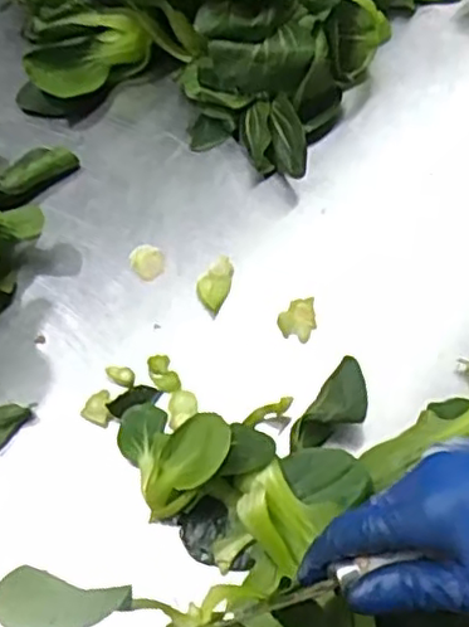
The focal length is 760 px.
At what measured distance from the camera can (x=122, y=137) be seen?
0.53 meters

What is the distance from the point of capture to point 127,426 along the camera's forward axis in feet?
1.41

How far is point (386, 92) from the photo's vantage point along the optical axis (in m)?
0.55

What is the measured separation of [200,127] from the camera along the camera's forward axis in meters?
0.53

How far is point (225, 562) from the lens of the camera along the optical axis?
0.40 meters

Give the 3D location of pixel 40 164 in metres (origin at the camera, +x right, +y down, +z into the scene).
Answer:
(-0.126, -0.097, 0.493)

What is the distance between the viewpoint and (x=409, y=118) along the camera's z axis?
0.54 metres

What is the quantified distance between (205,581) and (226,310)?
16.1 cm

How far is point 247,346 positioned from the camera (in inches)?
18.10

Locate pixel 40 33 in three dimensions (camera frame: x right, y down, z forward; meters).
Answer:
(-0.133, -0.192, 0.523)

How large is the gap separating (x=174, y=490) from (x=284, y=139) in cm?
23.5

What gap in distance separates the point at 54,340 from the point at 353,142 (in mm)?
243

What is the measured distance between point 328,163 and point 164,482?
0.812 ft

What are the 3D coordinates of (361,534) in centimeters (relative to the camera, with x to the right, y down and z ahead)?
(5.3, 9.3, 32.1)

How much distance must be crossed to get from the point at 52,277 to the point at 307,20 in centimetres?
23.5

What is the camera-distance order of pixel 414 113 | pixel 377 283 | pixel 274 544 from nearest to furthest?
pixel 274 544
pixel 377 283
pixel 414 113

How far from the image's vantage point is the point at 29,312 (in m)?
0.47

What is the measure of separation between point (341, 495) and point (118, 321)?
6.73 inches

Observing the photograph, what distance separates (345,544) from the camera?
32.5 cm

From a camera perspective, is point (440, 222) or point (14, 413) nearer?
point (14, 413)

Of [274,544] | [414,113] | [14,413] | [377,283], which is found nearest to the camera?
[274,544]

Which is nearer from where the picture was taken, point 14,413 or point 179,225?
point 14,413

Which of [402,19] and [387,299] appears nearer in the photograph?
[387,299]
